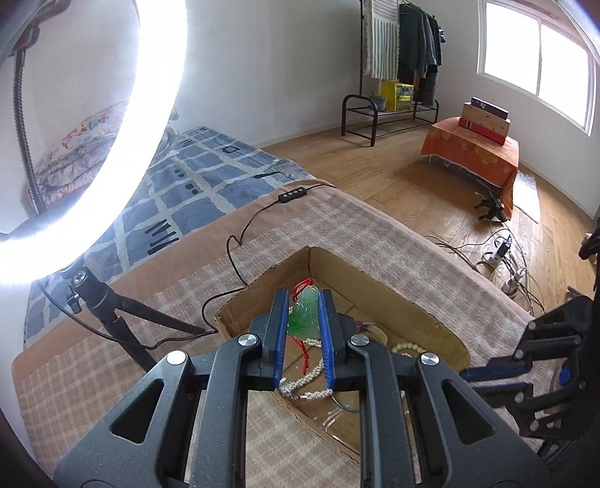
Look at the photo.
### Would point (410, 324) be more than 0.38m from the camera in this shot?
no

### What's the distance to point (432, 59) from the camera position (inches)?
Maybe 52.3in.

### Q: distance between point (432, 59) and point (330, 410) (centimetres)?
Roughly 237.3cm.

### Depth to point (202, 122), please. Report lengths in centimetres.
It's roughly 125.9cm from the lens.

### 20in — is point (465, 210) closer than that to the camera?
no

